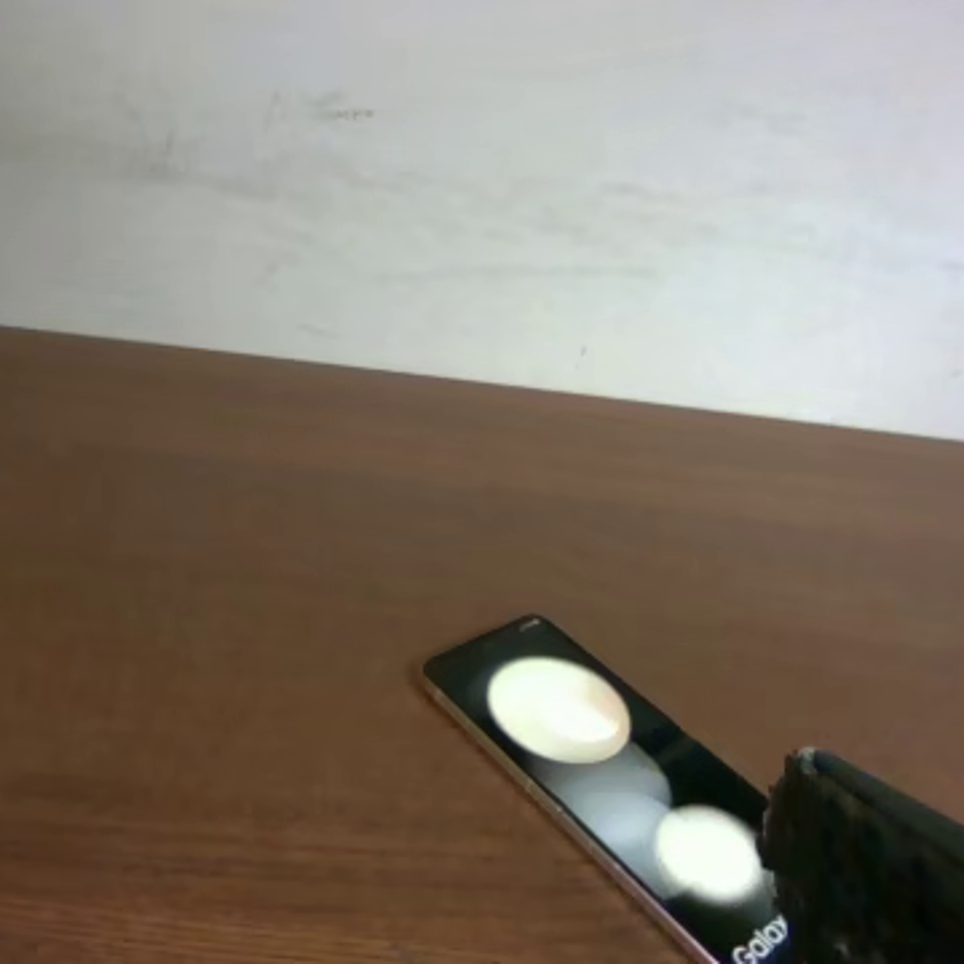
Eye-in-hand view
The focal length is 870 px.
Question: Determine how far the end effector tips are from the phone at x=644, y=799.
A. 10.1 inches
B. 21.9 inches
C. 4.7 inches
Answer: A

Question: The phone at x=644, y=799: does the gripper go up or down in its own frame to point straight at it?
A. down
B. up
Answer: A

